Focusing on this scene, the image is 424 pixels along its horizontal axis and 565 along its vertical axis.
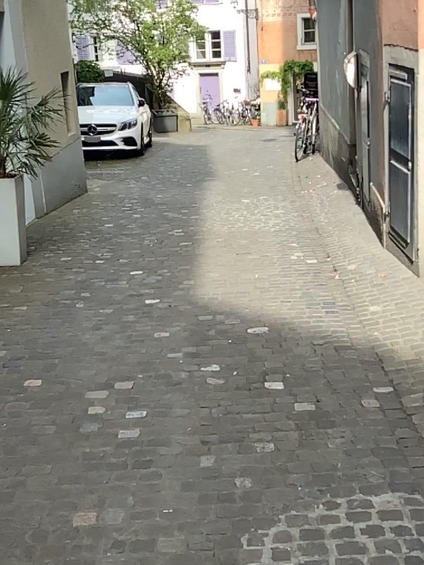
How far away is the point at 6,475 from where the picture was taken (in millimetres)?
3570

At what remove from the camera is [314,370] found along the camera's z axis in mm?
4584

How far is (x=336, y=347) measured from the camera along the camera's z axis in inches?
192

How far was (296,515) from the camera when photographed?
3.18m

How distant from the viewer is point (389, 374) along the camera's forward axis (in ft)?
14.6

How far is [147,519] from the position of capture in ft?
10.5

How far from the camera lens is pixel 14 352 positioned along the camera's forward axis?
5.04 metres

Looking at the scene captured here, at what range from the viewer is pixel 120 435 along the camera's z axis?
3.91 m
